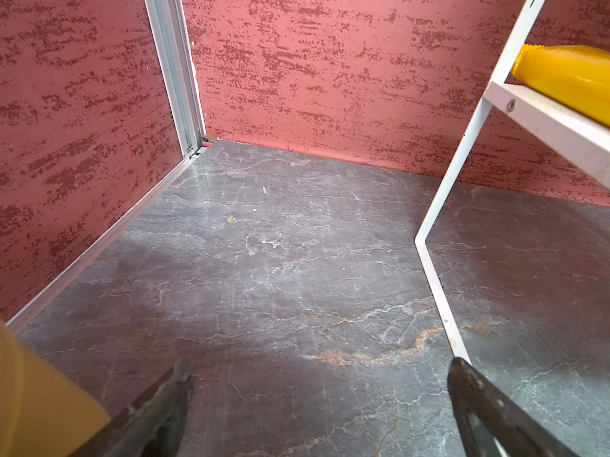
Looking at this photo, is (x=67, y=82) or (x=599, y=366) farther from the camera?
(x=67, y=82)

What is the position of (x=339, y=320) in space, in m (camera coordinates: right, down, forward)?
(0.030, 0.074, 0.221)

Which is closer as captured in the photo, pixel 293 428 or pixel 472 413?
pixel 472 413

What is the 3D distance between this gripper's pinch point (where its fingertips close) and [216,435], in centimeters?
11.4

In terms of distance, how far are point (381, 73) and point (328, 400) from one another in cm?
37.8

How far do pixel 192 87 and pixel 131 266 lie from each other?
0.30m

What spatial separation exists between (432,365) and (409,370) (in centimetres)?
2.0

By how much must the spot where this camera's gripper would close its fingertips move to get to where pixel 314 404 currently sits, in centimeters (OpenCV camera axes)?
(0.2, 6.2, 8.2)

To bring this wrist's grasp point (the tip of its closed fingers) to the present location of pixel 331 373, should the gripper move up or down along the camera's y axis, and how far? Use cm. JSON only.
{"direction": "down", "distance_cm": 5.0}

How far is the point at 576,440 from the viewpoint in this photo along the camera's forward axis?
0.17m

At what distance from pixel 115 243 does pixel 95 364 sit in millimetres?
116

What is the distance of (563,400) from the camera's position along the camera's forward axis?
183 millimetres

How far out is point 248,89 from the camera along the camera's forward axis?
0.41 meters

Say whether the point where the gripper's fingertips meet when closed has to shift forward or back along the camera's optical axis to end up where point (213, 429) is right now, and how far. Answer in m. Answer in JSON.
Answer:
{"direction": "forward", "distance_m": 0.070}

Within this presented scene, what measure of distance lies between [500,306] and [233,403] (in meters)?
0.25

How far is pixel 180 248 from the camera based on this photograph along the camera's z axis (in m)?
0.27

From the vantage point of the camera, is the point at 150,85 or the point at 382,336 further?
the point at 150,85

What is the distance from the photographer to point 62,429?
0.278 feet

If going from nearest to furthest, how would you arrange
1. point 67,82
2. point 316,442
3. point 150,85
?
point 316,442 < point 67,82 < point 150,85

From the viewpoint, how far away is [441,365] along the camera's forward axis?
0.20 m

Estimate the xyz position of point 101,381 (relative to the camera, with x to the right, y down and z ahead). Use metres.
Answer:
(-0.136, 0.096, 0.181)

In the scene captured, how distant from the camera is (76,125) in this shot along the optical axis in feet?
0.93

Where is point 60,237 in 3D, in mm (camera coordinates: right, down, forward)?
(-258, 8, 288)

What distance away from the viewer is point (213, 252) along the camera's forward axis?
0.27m

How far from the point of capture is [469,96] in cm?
35.2

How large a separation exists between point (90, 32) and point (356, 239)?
35.2 cm

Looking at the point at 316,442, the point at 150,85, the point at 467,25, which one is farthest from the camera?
the point at 150,85
